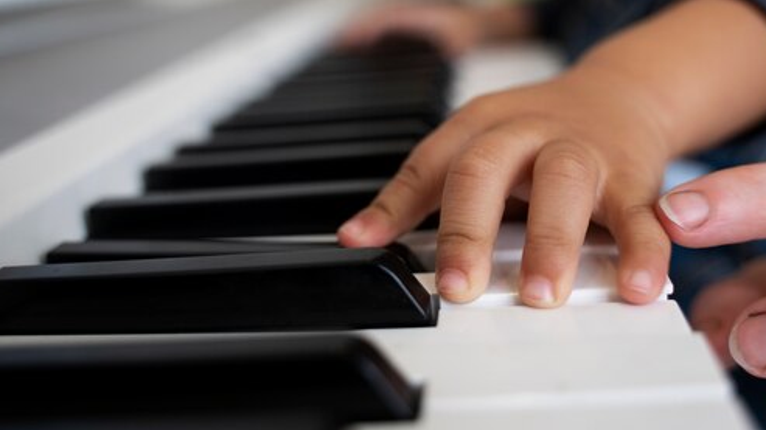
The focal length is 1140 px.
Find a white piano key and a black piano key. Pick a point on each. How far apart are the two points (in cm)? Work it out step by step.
White piano key: pixel (557, 371), depth ≈ 21.4 cm
Black piano key: pixel (210, 295), depth ≈ 24.3 cm
Difference in the image plane ≈ 7.1 cm
Depth difference = 24.3 − 21.4 = 2.9 cm
Distance = √(difference in the image plane² + depth difference²) = √(7.1² + 2.9²) = 7.7 cm
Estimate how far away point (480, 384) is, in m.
0.211
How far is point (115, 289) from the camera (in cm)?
24.6
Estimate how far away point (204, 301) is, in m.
0.242
